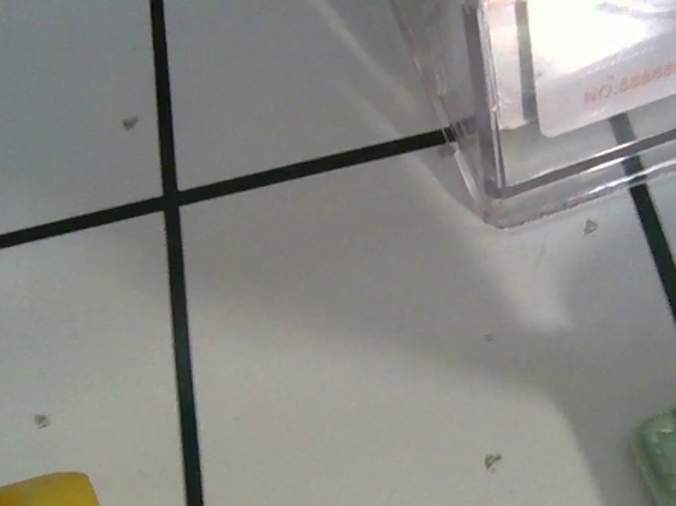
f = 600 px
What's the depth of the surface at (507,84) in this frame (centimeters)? 10.3
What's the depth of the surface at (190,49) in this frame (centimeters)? 15.6
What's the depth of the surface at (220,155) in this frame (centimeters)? 14.3
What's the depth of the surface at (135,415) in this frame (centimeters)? 12.5
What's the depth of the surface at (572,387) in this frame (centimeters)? 10.9
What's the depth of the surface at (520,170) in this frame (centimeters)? 11.3
